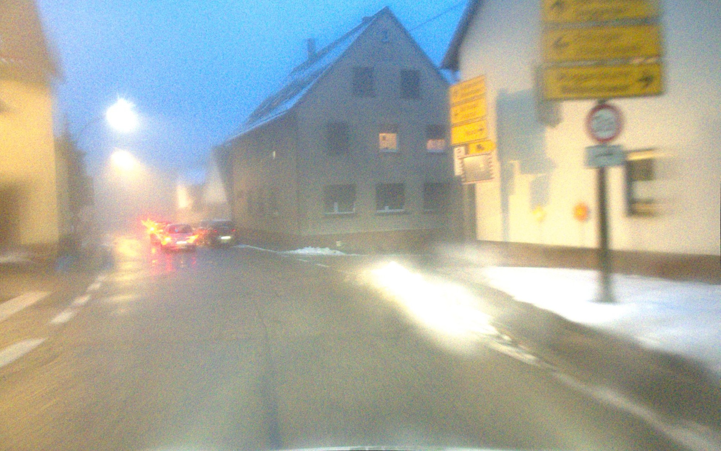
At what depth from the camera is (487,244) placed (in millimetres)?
17405

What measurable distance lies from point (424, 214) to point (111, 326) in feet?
80.6

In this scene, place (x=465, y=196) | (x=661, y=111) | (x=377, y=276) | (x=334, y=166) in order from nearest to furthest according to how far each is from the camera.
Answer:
(x=661, y=111) → (x=377, y=276) → (x=465, y=196) → (x=334, y=166)

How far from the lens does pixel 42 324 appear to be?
9540 mm

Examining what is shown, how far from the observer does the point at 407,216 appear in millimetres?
32258

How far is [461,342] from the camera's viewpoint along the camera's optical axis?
7.86m

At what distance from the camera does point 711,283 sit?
1133 cm

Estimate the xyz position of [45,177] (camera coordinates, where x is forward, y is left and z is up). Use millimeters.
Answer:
(20099, 10633, 1381)

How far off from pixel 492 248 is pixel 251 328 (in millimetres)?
9742

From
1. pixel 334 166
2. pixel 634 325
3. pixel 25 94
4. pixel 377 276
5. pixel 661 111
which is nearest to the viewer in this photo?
pixel 634 325

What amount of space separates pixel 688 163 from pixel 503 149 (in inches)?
215

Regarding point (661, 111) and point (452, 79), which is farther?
point (452, 79)

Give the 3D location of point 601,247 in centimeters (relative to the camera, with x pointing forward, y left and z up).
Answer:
(1354, -524, -55)

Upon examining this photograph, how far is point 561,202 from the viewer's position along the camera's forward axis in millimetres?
14771

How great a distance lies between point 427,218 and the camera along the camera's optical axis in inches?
1294

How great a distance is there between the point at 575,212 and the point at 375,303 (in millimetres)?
5765

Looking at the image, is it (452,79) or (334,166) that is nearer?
(452,79)

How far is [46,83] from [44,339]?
573 inches

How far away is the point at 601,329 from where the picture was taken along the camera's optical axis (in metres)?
8.09

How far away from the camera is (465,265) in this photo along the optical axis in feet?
53.3

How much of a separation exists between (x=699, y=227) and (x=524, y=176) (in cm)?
495

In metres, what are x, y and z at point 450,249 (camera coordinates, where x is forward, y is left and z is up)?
(33.29, -4.59, -1.45)

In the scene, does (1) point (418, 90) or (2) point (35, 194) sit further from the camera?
(1) point (418, 90)
